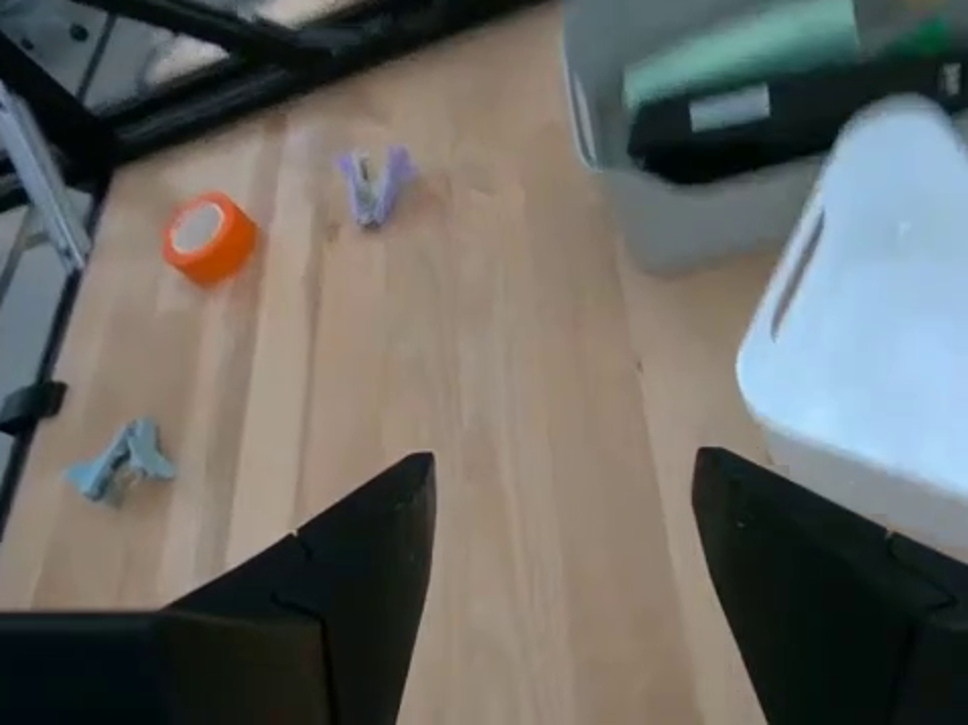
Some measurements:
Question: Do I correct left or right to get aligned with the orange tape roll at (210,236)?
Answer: left

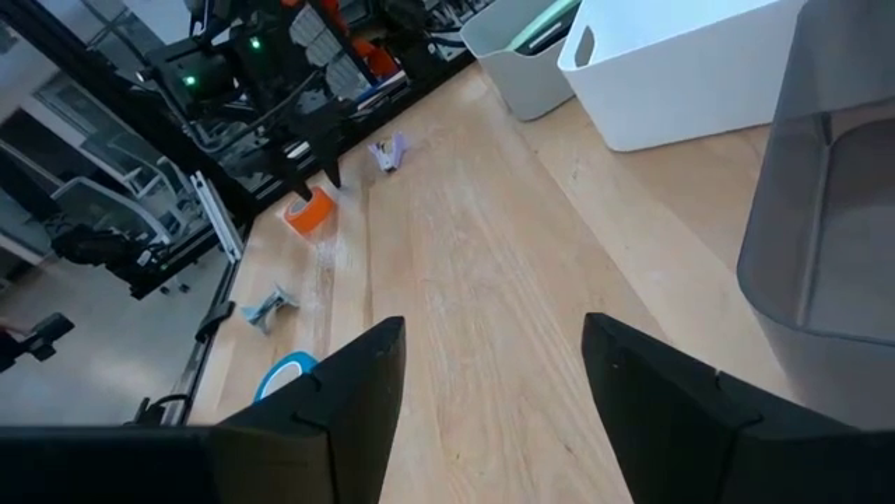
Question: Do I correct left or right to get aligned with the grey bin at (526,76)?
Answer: right

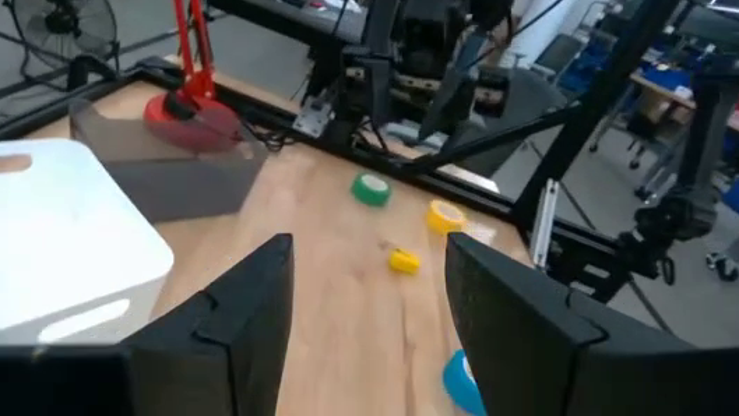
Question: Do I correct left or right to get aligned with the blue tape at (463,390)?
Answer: right

